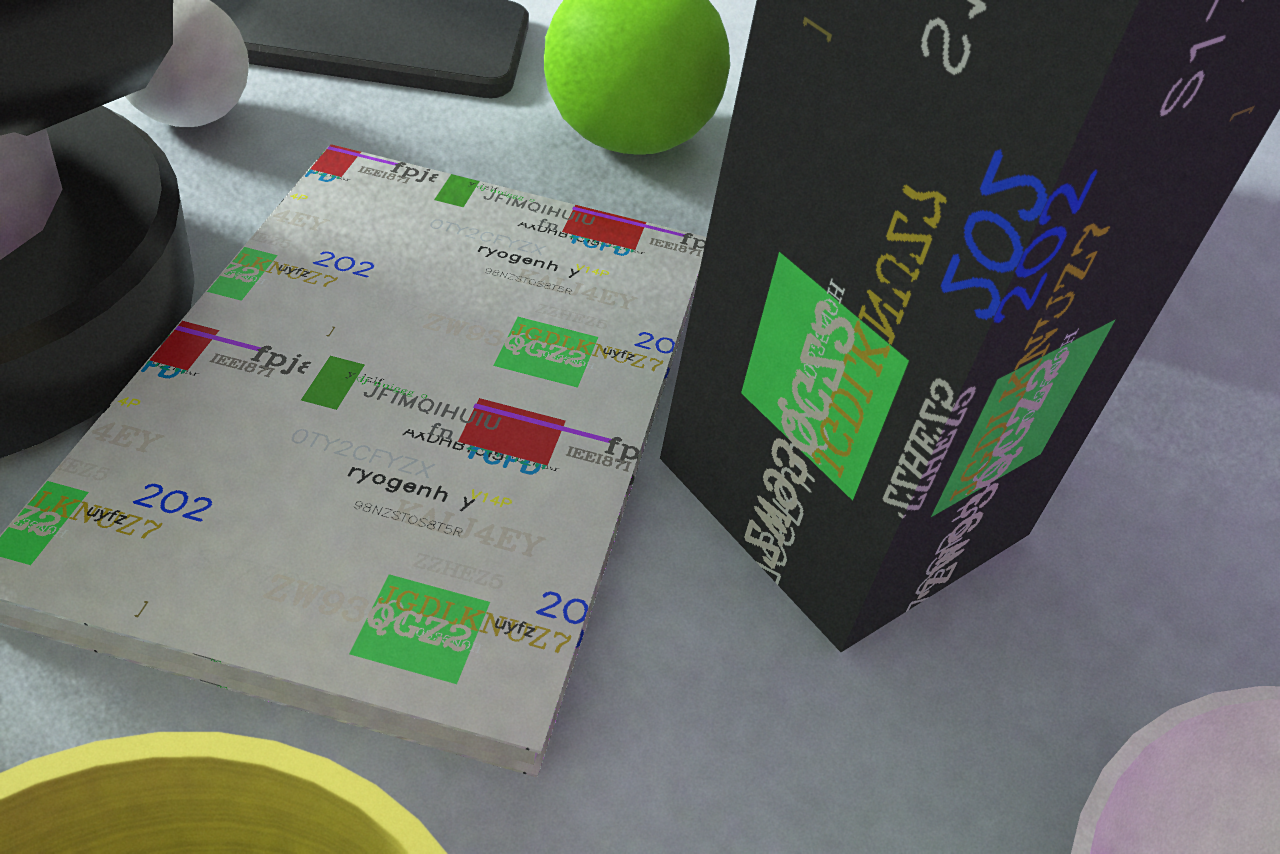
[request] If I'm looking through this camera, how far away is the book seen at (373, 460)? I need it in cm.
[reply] 27.6 cm
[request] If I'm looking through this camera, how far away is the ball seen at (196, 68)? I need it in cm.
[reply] 35.7 cm
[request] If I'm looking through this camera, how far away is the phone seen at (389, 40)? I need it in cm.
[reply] 42.6 cm
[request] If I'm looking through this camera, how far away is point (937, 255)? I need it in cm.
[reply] 20.0 cm
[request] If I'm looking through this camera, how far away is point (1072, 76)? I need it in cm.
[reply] 16.7 cm
